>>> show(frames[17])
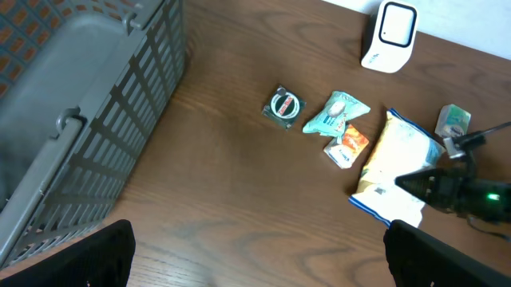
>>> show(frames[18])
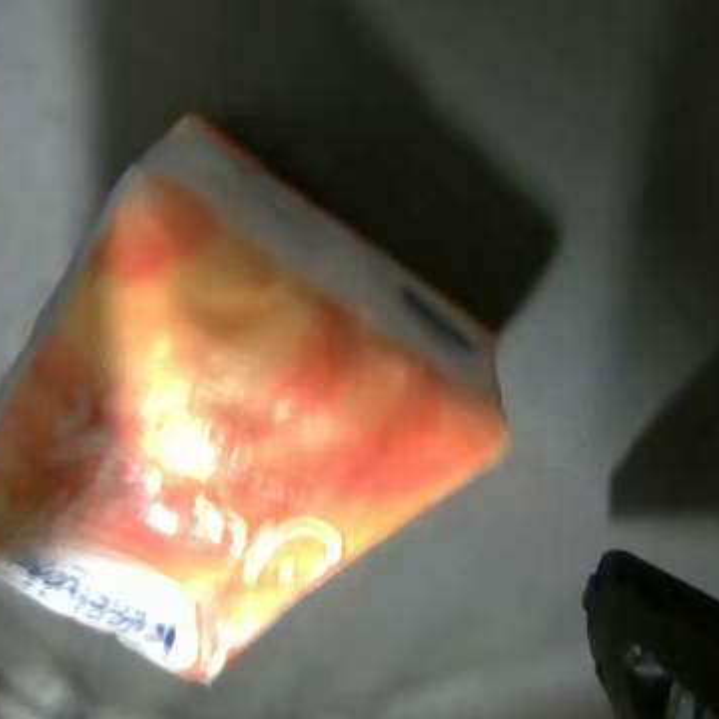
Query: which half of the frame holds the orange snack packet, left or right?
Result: Left
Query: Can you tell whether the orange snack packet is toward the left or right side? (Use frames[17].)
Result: Right
